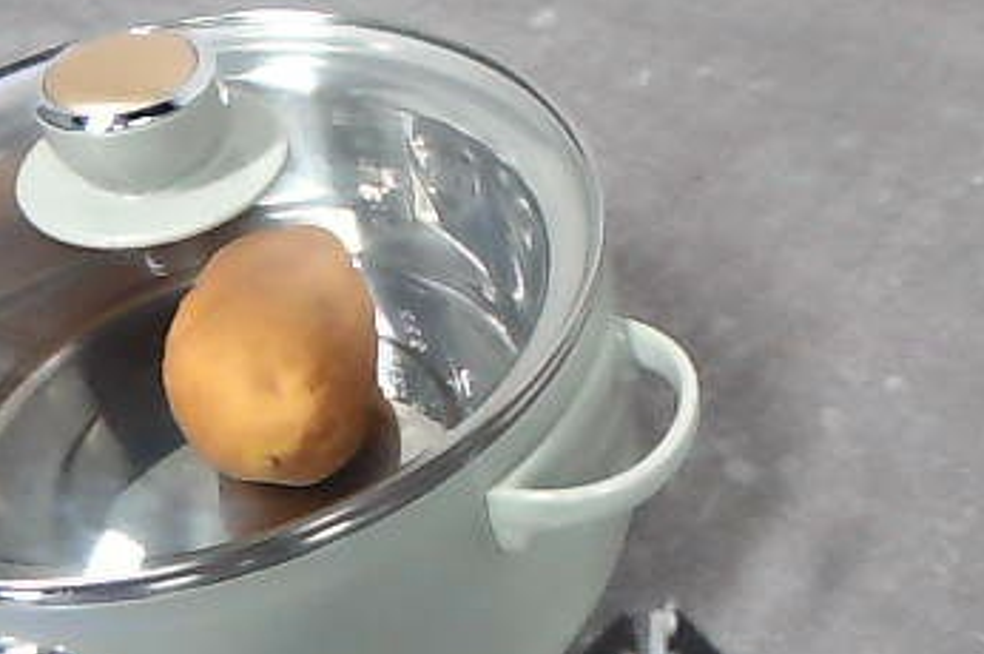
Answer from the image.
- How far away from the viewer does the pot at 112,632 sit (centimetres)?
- That's 29.2 cm.
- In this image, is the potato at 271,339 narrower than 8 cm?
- Yep.
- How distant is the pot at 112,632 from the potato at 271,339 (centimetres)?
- About 11.6 cm apart.
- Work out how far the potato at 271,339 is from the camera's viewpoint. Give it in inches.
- Approximately 15.1 in.
